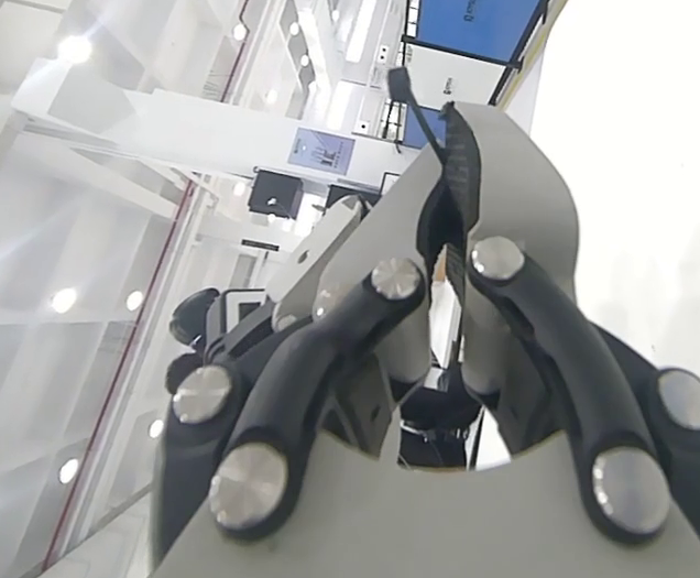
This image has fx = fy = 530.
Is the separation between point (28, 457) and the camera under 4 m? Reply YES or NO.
NO
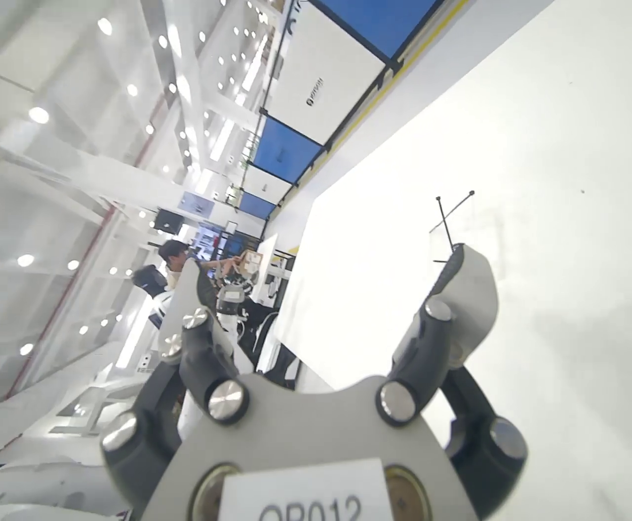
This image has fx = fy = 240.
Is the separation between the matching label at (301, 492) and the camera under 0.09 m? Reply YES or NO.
YES
